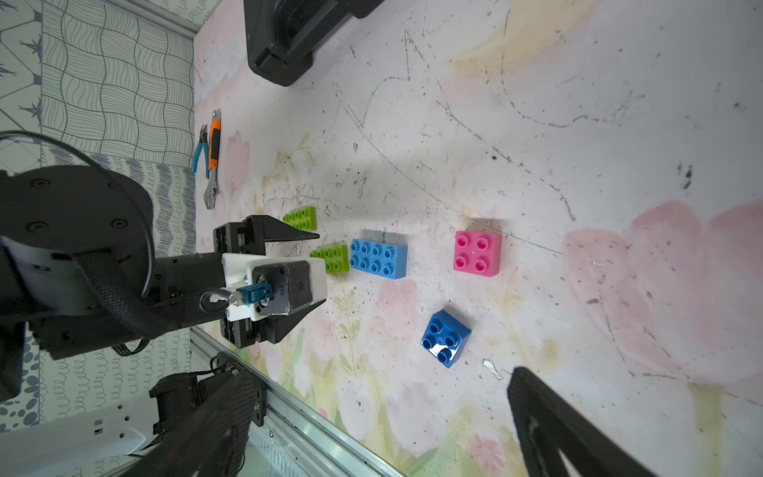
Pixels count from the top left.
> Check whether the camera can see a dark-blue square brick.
Yes.
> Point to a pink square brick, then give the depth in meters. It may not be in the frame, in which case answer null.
[477, 253], 0.213 meters
